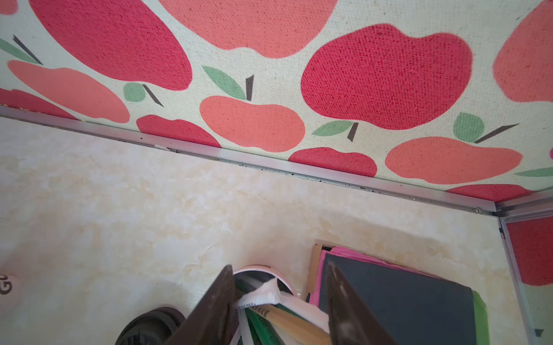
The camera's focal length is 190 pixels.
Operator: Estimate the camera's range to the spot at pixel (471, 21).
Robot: I'd say 166 millimeters.
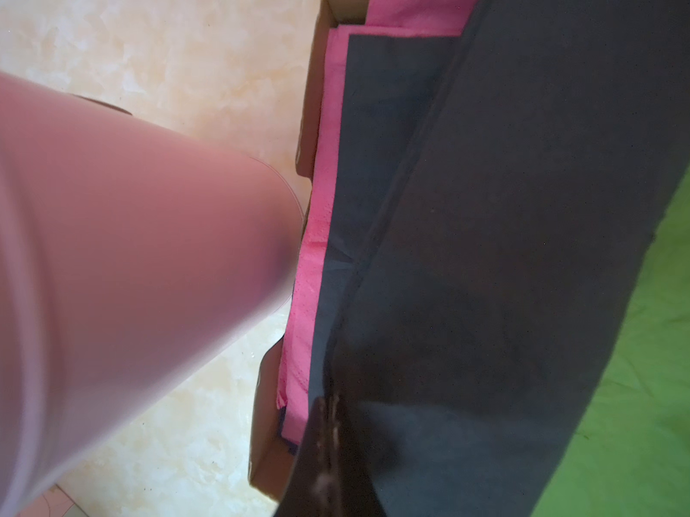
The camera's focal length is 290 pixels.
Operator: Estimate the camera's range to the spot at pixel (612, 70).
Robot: I'd say 95 millimeters.
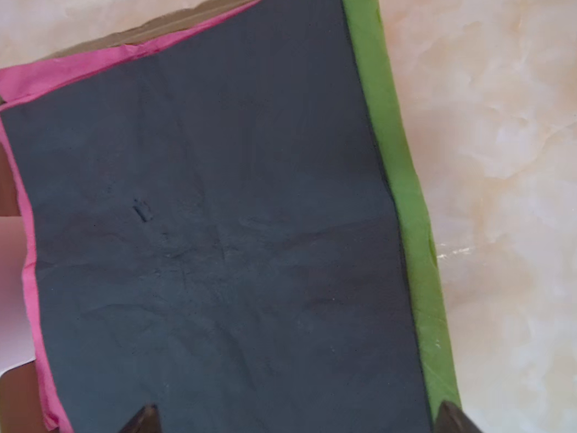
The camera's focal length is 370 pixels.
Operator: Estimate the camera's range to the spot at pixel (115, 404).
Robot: I'd say 192 millimeters.
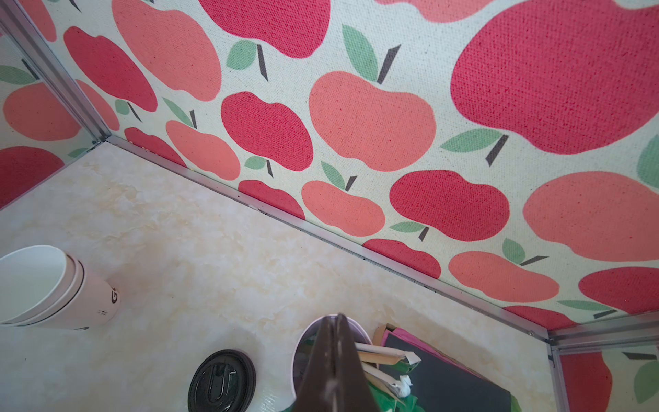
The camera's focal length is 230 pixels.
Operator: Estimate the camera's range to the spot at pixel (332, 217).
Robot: I'd say 523 millimeters.
